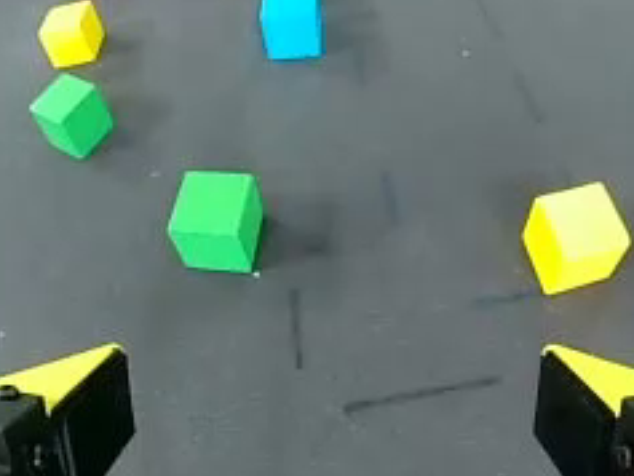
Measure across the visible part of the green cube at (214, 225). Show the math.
True span ≈ 3.9 cm
Opposite edges: (211, 267), (220, 171)
Span in pixels = √((220 − 211)² + (267 − 171)²) = 96 px
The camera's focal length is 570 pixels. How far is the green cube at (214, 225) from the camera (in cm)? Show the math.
Depth = focal length × true span ÷ span in pixels = 570 × 3.9 ÷ 96 = 23.2 cm
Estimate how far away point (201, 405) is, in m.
0.196
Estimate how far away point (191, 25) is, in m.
0.350
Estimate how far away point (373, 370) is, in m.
0.202
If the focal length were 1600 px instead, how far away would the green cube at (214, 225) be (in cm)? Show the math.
Depth = focal length × true span ÷ span in pixels = 1600 × 3.9 ÷ 96 = 65.0 cm
